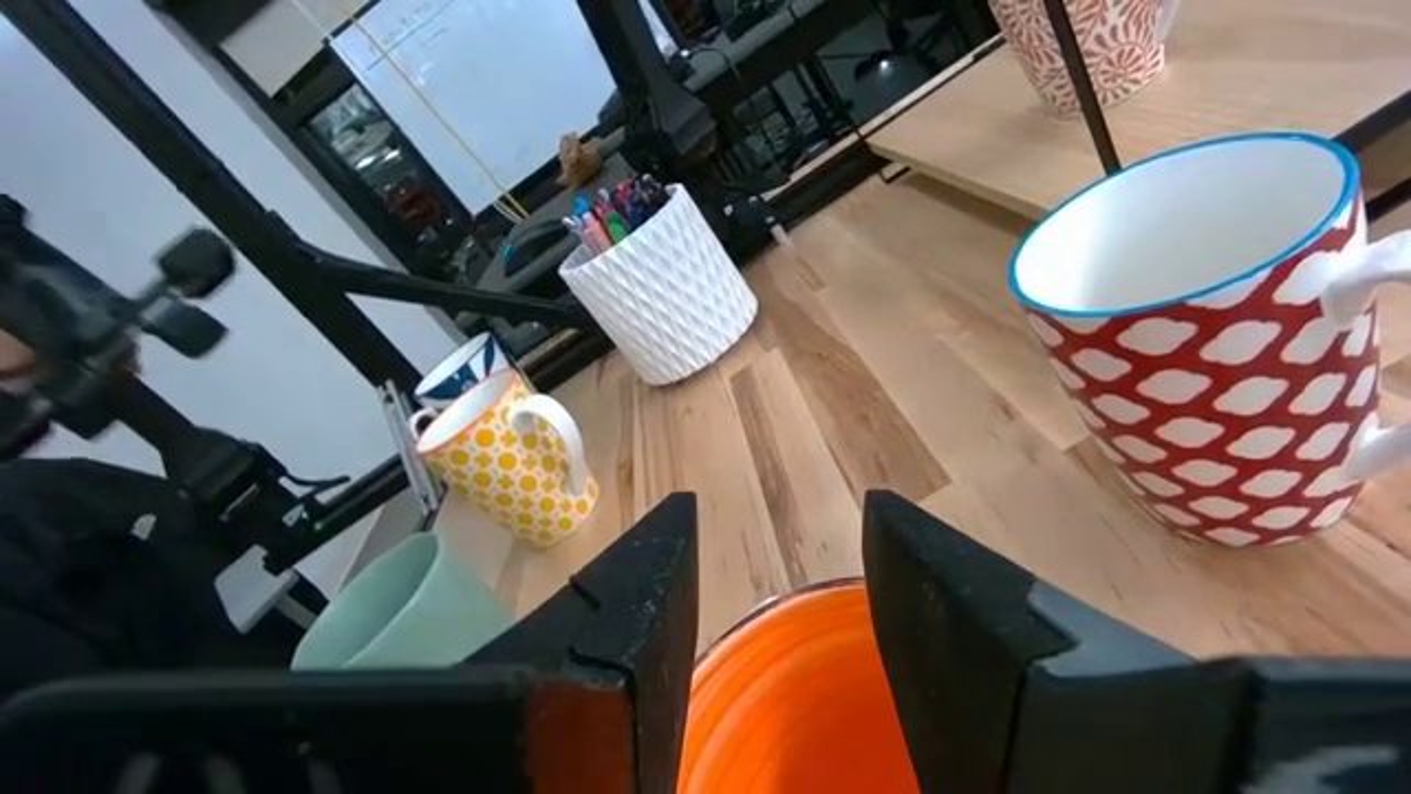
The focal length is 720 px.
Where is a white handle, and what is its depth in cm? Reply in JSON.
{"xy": [541, 406], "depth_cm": 45.3}
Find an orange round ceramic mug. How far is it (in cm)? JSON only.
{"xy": [790, 720], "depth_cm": 18.0}
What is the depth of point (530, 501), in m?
0.474
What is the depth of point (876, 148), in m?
0.634
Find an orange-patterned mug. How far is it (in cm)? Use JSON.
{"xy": [501, 440], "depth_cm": 45.1}
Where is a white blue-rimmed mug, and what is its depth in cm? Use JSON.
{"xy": [1242, 217], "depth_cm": 21.1}
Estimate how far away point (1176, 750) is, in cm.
4.5
